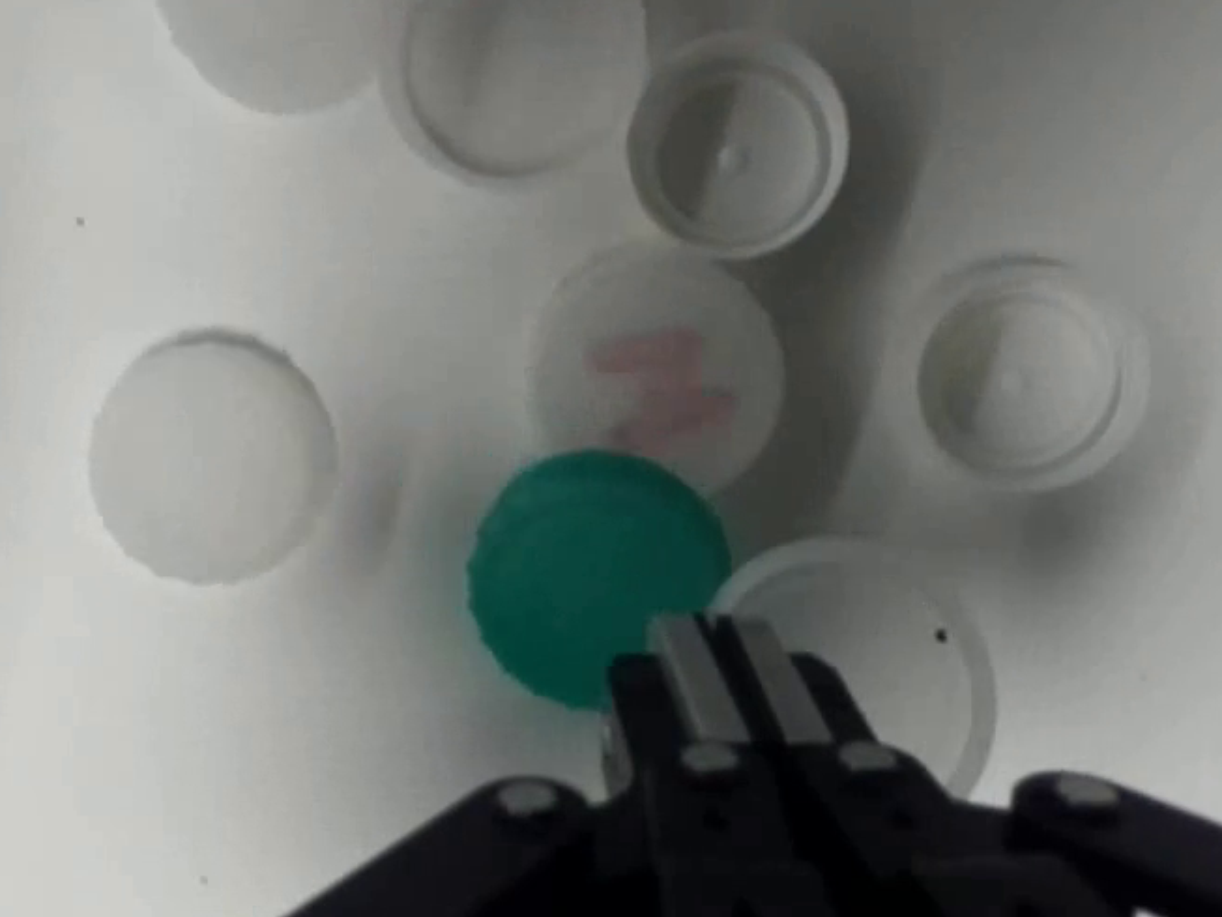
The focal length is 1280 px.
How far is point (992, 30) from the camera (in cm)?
19.0
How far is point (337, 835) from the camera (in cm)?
22.0
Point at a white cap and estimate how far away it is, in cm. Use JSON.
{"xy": [654, 377], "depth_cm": 19.6}
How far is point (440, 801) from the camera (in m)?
0.217
